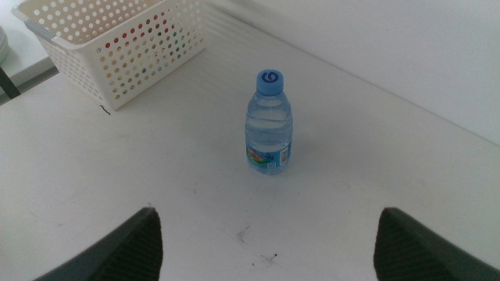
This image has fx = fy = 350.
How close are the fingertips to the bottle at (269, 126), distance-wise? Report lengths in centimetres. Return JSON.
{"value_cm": 32.6}
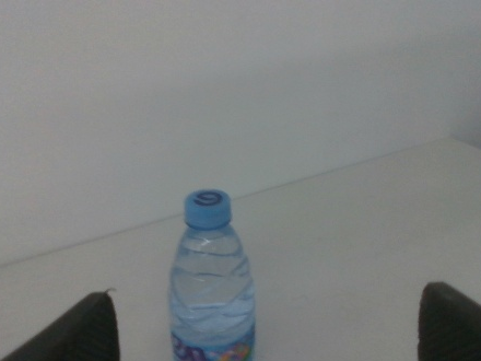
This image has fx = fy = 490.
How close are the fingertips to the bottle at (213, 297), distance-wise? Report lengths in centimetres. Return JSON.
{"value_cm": 21.7}
